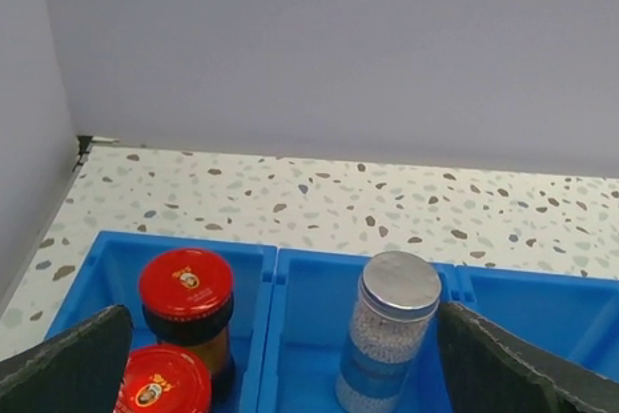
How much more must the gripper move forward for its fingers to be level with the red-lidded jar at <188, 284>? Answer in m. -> Something like 0.134m.
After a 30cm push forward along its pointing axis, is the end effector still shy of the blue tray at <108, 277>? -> Nope.
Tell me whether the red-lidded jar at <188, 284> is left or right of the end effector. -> The answer is left.
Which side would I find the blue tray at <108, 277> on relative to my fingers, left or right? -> That's left.
